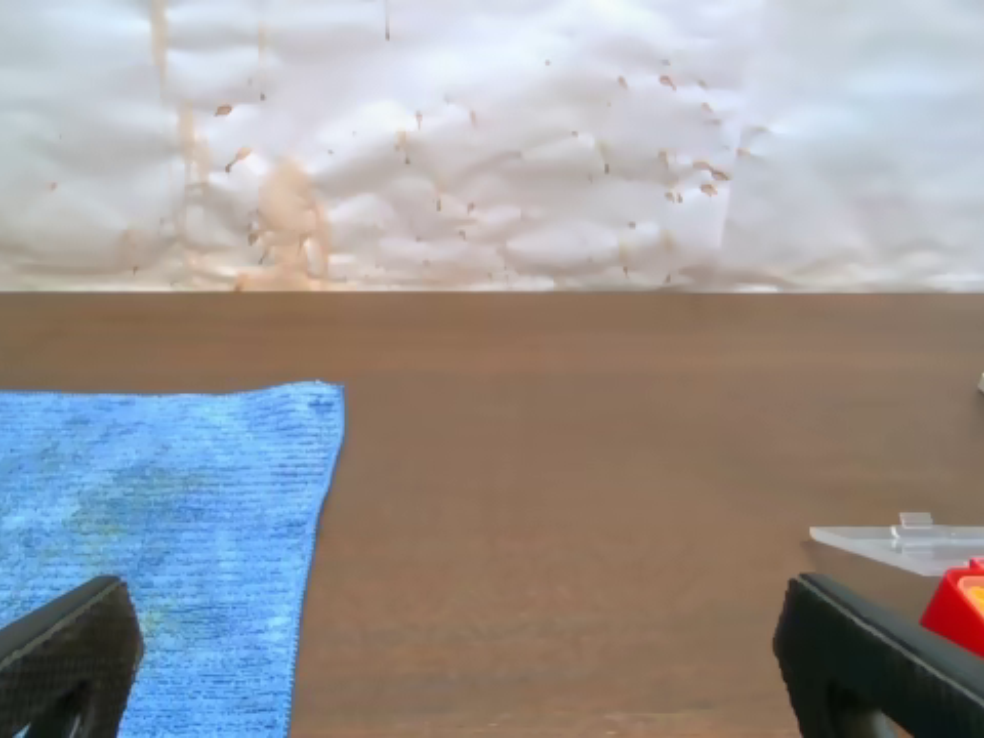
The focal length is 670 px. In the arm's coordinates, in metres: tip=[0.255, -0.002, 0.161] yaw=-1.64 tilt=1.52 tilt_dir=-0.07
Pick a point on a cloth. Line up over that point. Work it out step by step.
Cloth: pixel (44, 521)
Where the gripper would land: below the image
Error right in the image ~ -0.217 m
Error up in the image ~ 0.184 m
Image right, in the arm's axes = (cos(yaw), sin(yaw)) = (cos(-1.64), sin(-1.64)) = (-0.069, -0.998)
Image up, in the arm's axes = (-sin(yaw), cos(yaw)) = (0.998, -0.069)
Move = error right * image right + error up * image up = -0.217 * (-0.069, -0.998) + 0.184 * (0.998, -0.069) = (0.199, 0.204) m
Target = tip + move = (0.255, -0.002) + (0.199, 0.204) = (0.454, 0.202) m
Length of the move = sqrt(0.199**2 + 0.204**2) = 0.285 m
Already lined up (within 0.02 m)? 0.285 >= 0.02, so no
